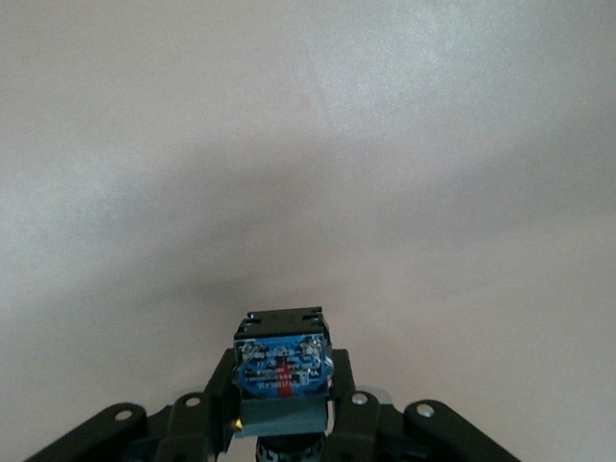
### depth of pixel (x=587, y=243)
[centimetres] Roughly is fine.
Roughly 27 centimetres.

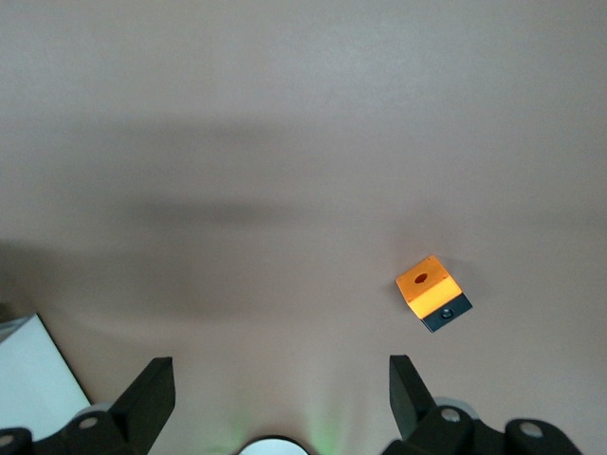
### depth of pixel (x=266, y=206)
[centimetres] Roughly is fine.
Roughly 54 centimetres.

